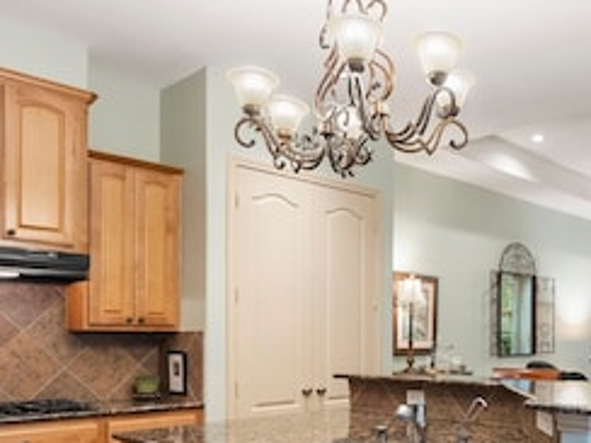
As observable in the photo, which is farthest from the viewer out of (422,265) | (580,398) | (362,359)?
(422,265)

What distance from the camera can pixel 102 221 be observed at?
4350mm

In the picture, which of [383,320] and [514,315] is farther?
[514,315]

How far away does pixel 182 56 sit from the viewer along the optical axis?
14.7 feet

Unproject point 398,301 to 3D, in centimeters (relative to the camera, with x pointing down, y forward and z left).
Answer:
(75, 640, -97)

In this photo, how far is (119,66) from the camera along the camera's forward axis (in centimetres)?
470

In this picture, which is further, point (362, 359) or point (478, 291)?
point (478, 291)

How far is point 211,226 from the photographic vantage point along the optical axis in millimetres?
4405

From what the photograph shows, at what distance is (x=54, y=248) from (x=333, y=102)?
1.96 metres

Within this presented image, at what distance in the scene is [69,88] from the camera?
4.23m

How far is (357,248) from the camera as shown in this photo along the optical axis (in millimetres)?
4984

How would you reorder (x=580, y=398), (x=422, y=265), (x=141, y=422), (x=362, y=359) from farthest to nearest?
(x=422, y=265) → (x=362, y=359) → (x=141, y=422) → (x=580, y=398)

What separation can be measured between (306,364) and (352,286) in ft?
2.15

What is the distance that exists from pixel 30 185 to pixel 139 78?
114 centimetres

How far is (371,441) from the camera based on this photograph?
256cm

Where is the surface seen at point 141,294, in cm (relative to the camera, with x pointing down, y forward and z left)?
(46, 441, 86)

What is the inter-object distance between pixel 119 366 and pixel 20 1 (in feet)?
6.74

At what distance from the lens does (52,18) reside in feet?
13.5

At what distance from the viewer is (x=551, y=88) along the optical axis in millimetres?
4337

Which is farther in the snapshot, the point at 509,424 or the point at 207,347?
the point at 207,347

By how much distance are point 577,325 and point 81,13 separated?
6.84 m

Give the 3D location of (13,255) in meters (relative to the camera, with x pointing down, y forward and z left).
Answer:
(0.21, 3.93, 1.35)

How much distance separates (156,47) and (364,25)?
2.31m
